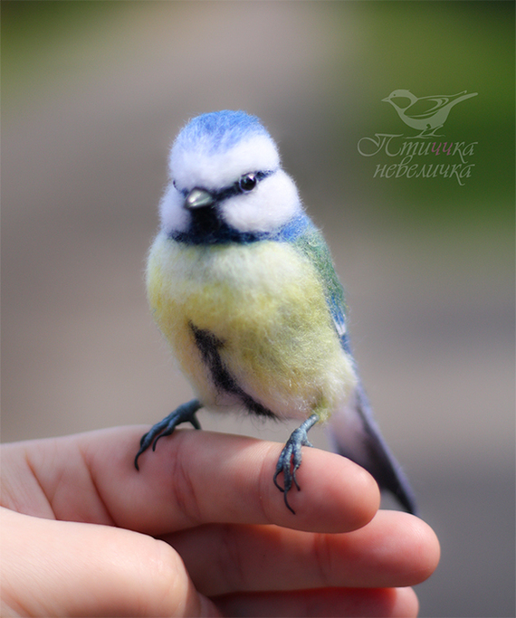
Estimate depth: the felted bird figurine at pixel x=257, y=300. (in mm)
103 millimeters

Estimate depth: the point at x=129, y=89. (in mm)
152 millimeters

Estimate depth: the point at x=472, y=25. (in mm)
139 millimeters

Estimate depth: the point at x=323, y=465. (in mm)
114 millimeters

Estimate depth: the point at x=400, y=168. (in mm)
123 millimeters

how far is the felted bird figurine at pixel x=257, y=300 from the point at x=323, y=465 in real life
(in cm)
3.4 centimeters

